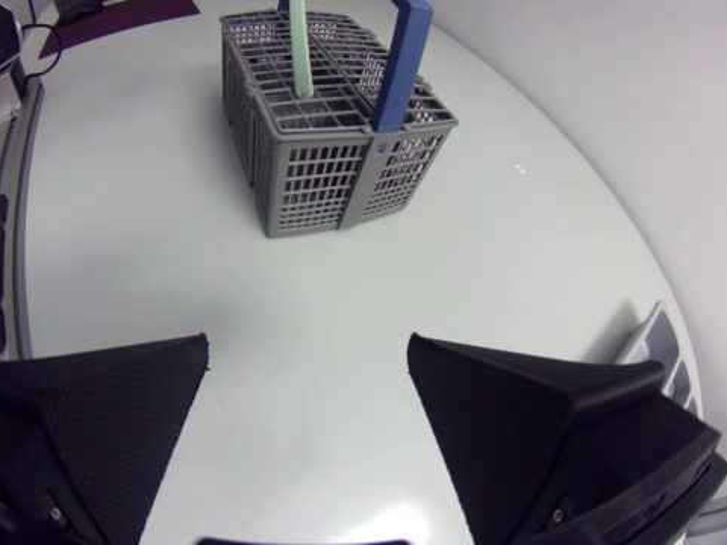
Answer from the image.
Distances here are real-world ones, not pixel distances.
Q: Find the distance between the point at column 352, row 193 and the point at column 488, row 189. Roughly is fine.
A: Somewhere around 229 millimeters.
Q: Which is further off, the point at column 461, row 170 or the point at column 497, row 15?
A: The point at column 497, row 15 is further away.
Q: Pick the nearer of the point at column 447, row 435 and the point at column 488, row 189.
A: The point at column 447, row 435 is in front.
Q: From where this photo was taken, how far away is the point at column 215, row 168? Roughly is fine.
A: The depth is 309 millimeters.
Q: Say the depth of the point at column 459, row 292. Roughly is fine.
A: Around 319 millimeters.
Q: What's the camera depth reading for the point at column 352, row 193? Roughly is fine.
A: Roughly 260 millimeters from the viewpoint.
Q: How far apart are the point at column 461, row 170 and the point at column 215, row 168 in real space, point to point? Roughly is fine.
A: 291 millimeters or so.
